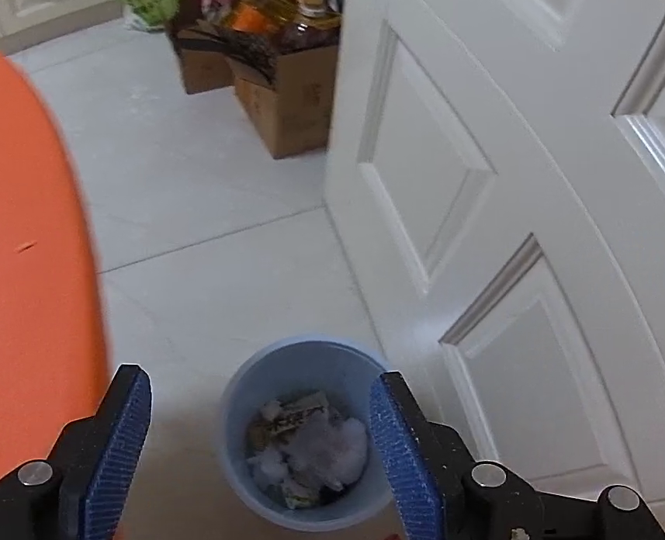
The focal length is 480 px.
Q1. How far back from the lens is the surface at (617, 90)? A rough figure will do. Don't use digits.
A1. thirty-two centimetres

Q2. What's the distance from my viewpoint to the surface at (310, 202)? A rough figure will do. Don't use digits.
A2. one hundred thirteen centimetres

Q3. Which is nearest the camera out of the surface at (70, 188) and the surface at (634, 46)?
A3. the surface at (70, 188)

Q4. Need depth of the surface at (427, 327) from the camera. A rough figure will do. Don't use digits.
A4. seventy-nine centimetres

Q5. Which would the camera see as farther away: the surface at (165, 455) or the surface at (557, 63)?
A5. the surface at (165, 455)

